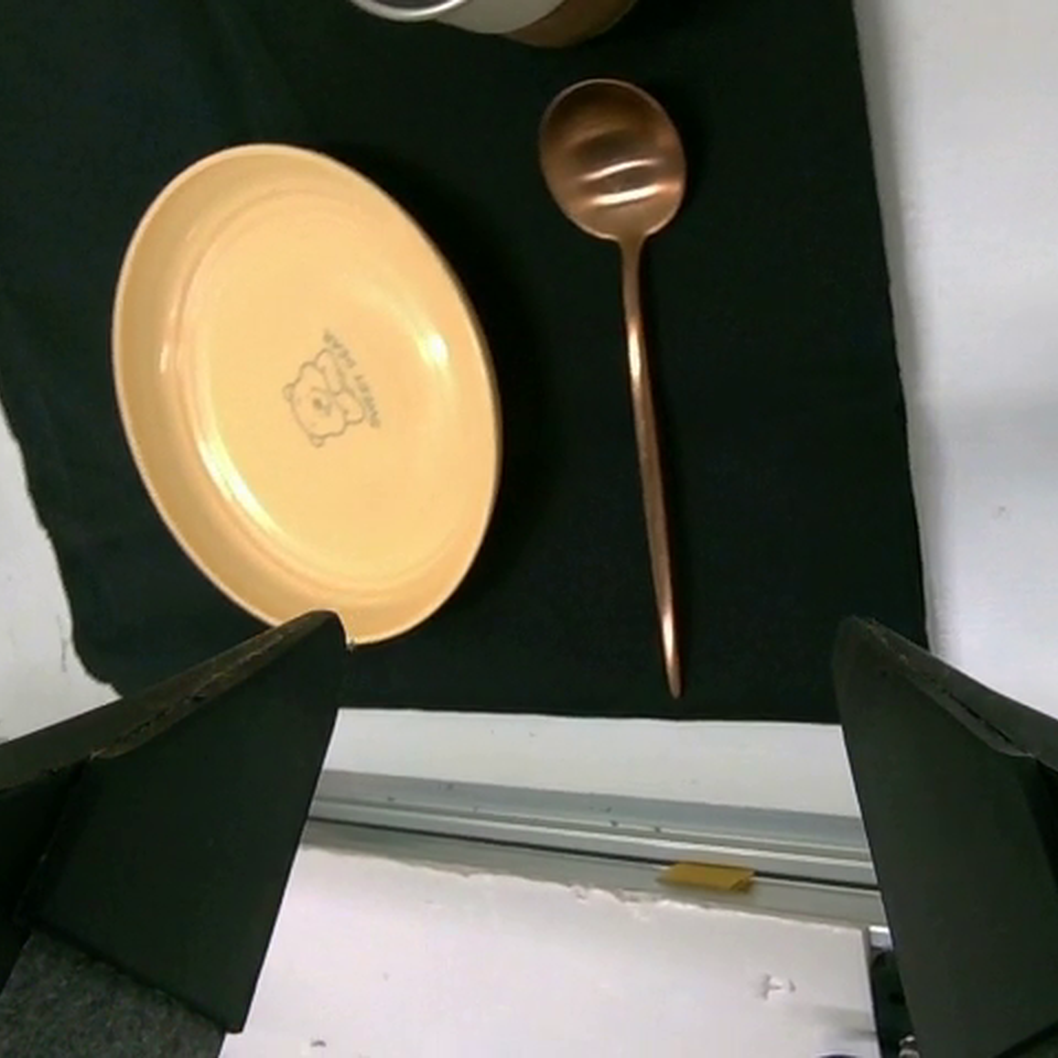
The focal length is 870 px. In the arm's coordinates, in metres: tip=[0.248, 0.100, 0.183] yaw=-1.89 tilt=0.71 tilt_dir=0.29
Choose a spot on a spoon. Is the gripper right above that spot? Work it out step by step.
Spoon: at (611, 148)
Spot straight below the gripper: (819, 449)
Offset right in the image ~ -0.068 m
Offset up in the image ~ 0.093 m
Image right, in the arm's axes = (cos(yaw), sin(yaw)) = (cos(-1.89), sin(-1.89)) = (-0.314, -0.949)
Image up, in the arm's axes = (-sin(yaw), cos(yaw)) = (0.949, -0.314)
Move = offset right * image right + offset up * image up = -0.068 * (-0.314, -0.949) + 0.093 * (0.949, -0.314) = (0.110, 0.035) m
New position = tip + move = (0.248, 0.100) + (0.110, 0.035) = (0.358, 0.135) m
Length of the move = sqrt(0.110**2 + 0.035**2) = 0.115 m
Lined up (within 0.02 m)? 0.115 >= 0.02, so no
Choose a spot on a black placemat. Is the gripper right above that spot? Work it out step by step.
Black placemat: at (49, 115)
Spot straight below the gripper: (819, 449)
Offset right in the image ~ -0.352 m
Offset up in the image ~ 0.122 m
Image right, in the arm's axes = (cos(yaw), sin(yaw)) = (cos(-1.89), sin(-1.89)) = (-0.314, -0.949)
Image up, in the arm's axes = (-sin(yaw), cos(yaw)) = (0.949, -0.314)
Move = offset right * image right + offset up * image up = -0.352 * (-0.314, -0.949) + 0.122 * (0.949, -0.314) = (0.226, 0.296) m
New position = tip + move = (0.248, 0.100) + (0.226, 0.296) = (0.474, 0.396) m
Length of the move = sqrt(0.226**2 + 0.296**2) = 0.372 m
Lined up (within 0.02 m)? 0.372 >= 0.02, so no
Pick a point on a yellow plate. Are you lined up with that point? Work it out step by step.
Yellow plate: at (307, 391)
Spot straight below the gripper: (819, 449)
Offset right in the image ~ -0.216 m
Offset up in the image ~ 0.006 m
Image right, in the arm's axes = (cos(yaw), sin(yaw)) = (cos(-1.89), sin(-1.89)) = (-0.314, -0.949)
Image up, in the arm's axes = (-sin(yaw), cos(yaw)) = (0.949, -0.314)
Move = offset right * image right + offset up * image up = -0.216 * (-0.314, -0.949) + 0.006 * (0.949, -0.314) = (0.074, 0.203) m
New position = tip + move = (0.248, 0.100) + (0.074, 0.203) = (0.322, 0.303) m
Length of the move = sqrt(0.074**2 + 0.203**2) = 0.216 m
Lined up (within 0.02 m)? 0.216 >= 0.02, so no
